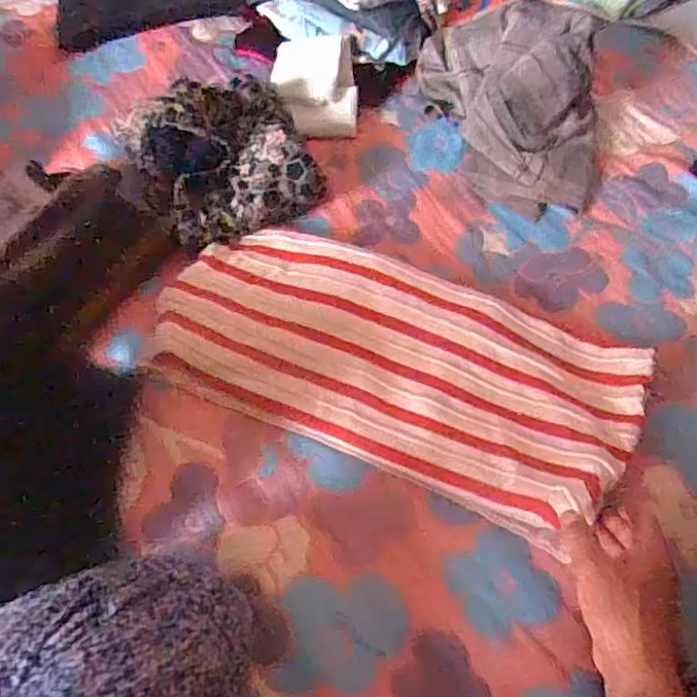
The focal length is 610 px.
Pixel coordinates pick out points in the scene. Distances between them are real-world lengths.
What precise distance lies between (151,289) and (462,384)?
1.099ft

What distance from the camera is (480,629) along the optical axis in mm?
493

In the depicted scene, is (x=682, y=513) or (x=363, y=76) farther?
(x=363, y=76)

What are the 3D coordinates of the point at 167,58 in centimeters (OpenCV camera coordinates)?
(-26.4, -42.4, 89.3)

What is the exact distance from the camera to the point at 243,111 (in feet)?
2.445

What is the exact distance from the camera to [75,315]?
2.013ft

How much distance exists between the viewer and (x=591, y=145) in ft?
2.519

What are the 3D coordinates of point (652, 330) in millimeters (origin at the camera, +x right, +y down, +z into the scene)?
(322, -19, 643)

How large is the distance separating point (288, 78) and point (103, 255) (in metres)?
0.377

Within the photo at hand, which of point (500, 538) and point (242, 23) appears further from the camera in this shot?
point (242, 23)

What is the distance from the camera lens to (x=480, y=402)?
1.928 ft

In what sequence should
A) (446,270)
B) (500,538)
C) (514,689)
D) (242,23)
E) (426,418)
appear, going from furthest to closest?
1. (242,23)
2. (446,270)
3. (426,418)
4. (500,538)
5. (514,689)

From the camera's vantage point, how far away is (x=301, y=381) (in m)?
0.610

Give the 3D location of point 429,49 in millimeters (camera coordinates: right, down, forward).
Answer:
(115, -421, 853)

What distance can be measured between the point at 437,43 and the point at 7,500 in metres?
0.763

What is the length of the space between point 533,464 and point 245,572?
264 mm

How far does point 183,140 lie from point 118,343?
249 mm

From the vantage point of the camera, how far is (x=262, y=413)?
60.0 centimetres

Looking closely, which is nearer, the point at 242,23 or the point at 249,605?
the point at 249,605

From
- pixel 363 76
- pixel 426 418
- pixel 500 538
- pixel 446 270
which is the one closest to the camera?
pixel 500 538

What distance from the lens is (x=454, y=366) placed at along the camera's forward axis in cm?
60.3

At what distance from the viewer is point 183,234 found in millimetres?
678
